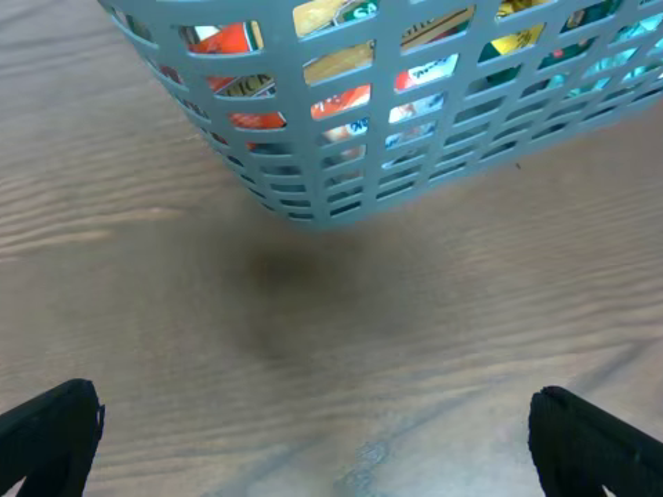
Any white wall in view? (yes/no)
No.

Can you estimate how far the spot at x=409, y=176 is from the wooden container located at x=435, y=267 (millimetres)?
I can't tell, because I don't see any wooden container.

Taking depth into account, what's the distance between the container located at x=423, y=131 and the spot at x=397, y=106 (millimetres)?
41mm.

